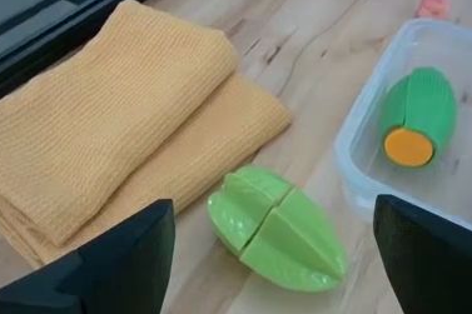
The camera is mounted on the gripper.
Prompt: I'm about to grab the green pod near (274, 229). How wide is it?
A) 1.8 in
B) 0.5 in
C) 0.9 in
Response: A) 1.8 in

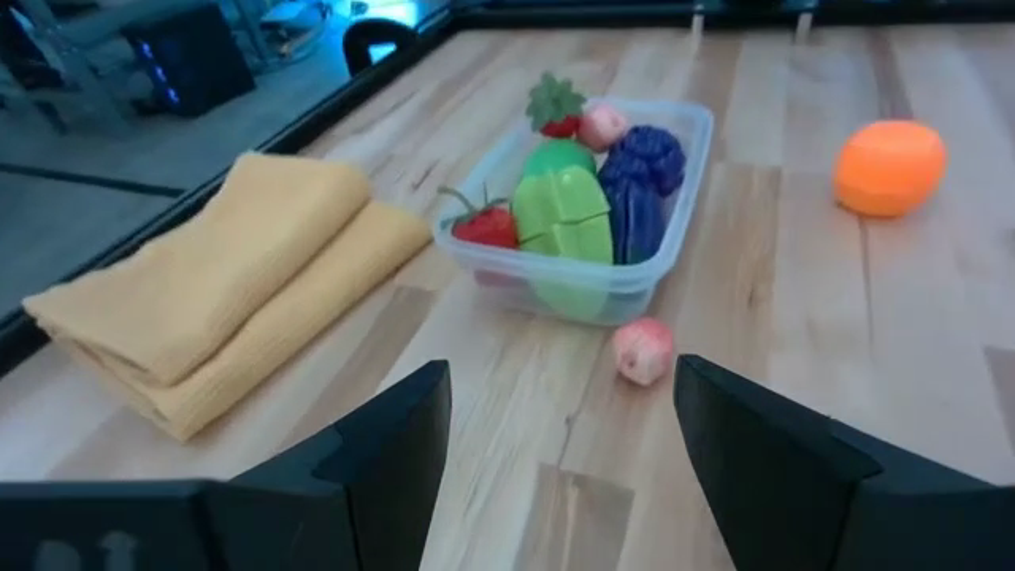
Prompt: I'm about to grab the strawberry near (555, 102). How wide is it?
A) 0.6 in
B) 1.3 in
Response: B) 1.3 in

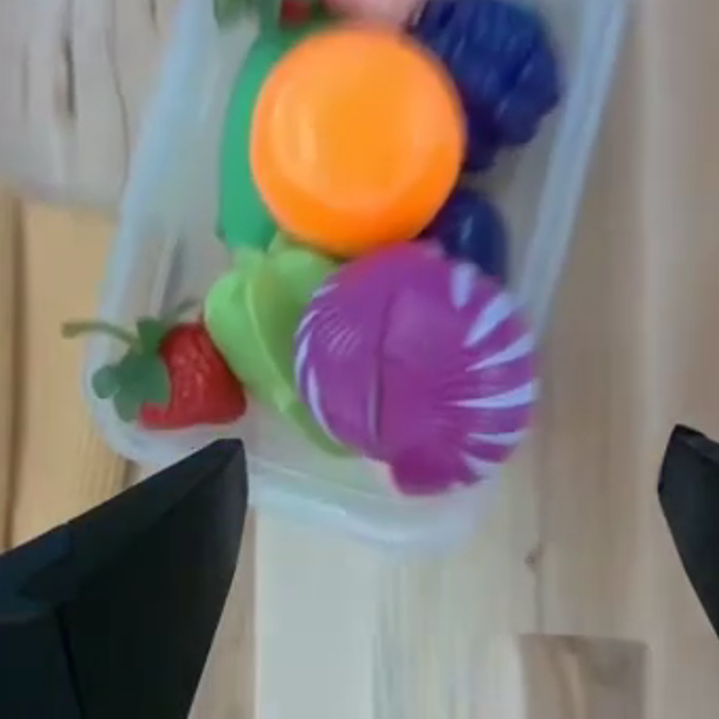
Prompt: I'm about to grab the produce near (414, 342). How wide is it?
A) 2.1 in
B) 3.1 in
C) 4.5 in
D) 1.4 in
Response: A) 2.1 in

